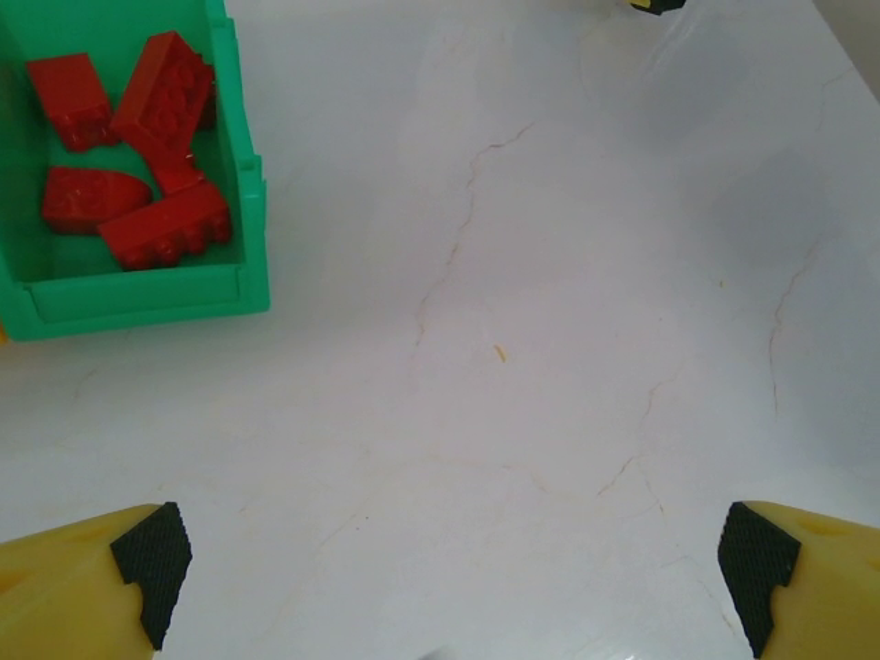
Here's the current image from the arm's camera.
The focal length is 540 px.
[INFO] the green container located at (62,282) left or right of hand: left
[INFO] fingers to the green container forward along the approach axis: 16.5 cm
